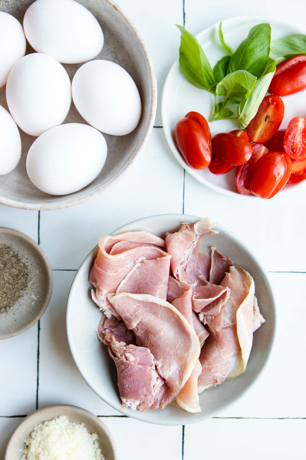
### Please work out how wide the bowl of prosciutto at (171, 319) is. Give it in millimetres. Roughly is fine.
146 mm.

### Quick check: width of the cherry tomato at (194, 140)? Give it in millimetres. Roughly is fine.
25 mm.

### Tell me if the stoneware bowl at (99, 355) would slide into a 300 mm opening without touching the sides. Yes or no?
Yes.

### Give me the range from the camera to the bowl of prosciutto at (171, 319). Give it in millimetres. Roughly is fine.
369 mm.

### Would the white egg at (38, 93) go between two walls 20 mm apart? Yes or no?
No.

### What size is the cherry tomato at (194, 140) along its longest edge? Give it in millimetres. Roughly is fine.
42 mm.

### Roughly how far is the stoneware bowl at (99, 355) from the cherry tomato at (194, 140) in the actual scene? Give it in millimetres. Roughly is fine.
168 mm.

